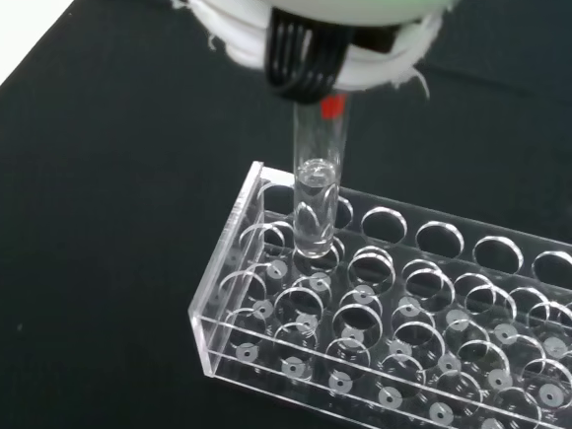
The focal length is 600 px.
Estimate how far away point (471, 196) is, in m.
0.359
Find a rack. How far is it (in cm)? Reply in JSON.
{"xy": [386, 319], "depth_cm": 31.2}
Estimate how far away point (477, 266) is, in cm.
32.9
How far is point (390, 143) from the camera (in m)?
0.381
